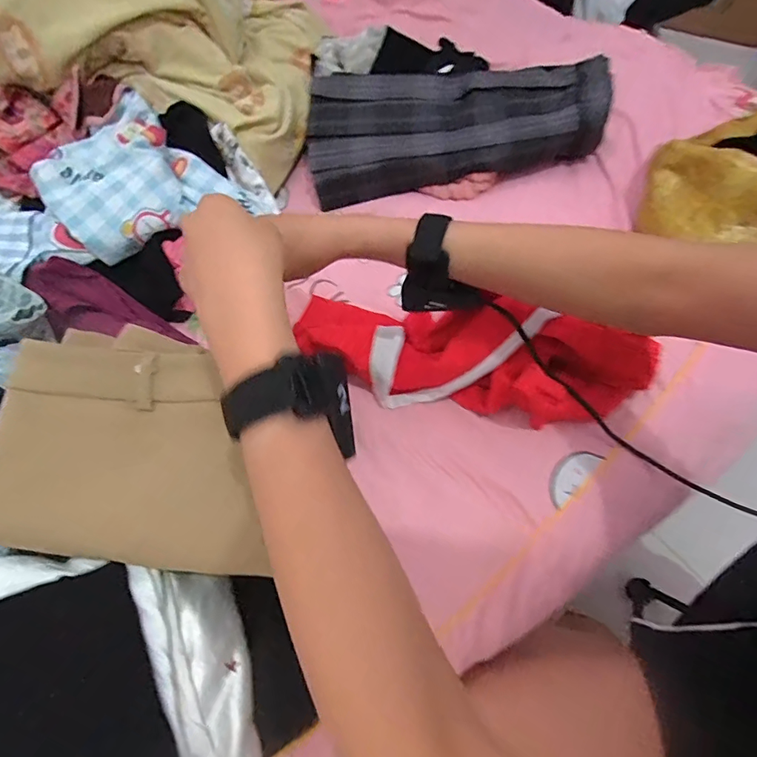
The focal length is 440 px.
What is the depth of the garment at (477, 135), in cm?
63.0
